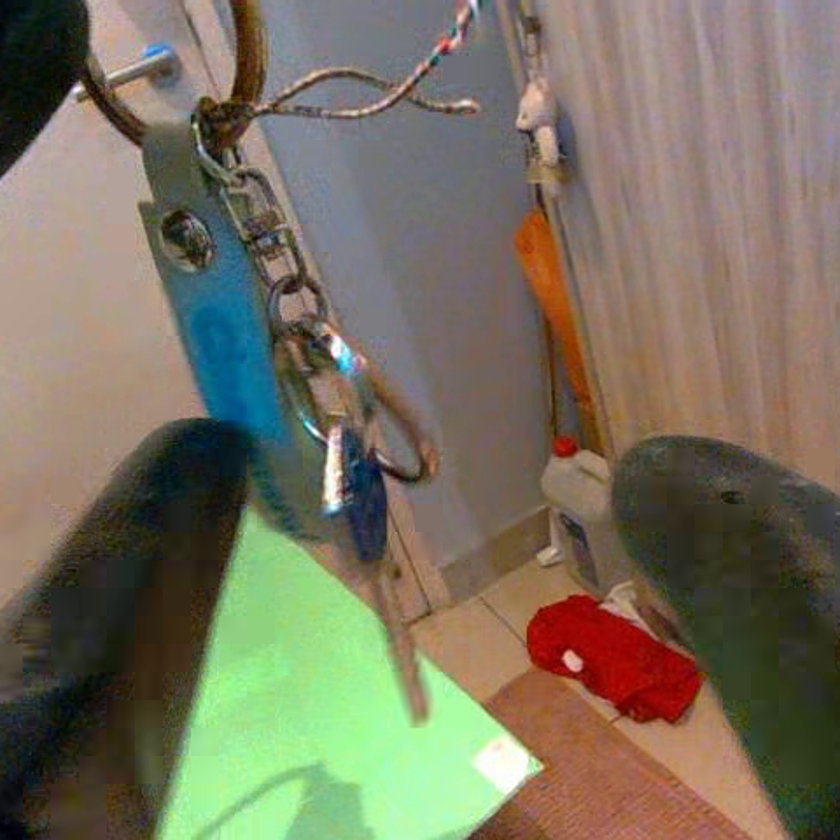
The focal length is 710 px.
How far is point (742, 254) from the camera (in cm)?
57.3
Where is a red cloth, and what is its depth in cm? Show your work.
Pixel: (613, 657)
Opposite edges: (533, 613), (692, 705)
Span in the image = sqrt((692 - 533)**2 + (705 - 613)**2) = 184 px
Real span ~ 26.6 cm
Depth = focal length * real span / span in the image = 710 * 26.6 / 184 = 102.6 cm
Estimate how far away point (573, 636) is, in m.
1.063
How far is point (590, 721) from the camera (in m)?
0.961
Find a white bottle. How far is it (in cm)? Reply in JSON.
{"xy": [581, 506], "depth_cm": 106.1}
